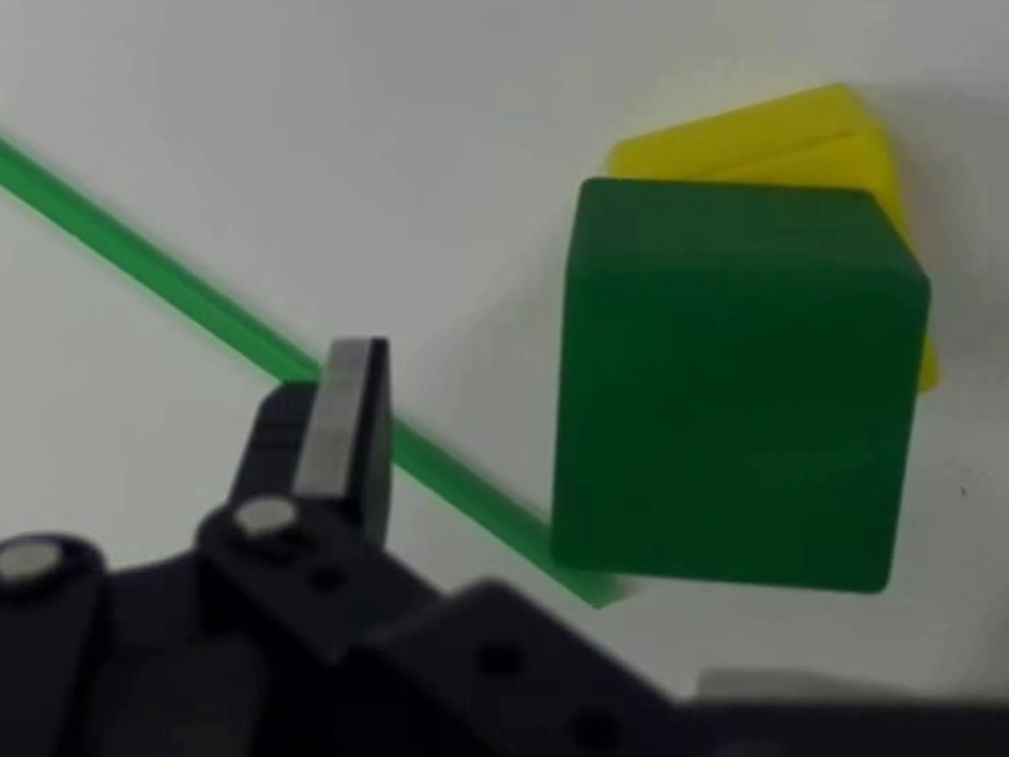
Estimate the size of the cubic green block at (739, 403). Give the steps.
True size: about 6.3 cm
Edges: (726, 579), (756, 186)
Size in the image = sqrt((756 - 726)^2 + (579 - 186)^2) = 394 px
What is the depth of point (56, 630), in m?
0.101
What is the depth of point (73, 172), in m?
0.290
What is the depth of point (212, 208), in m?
0.288
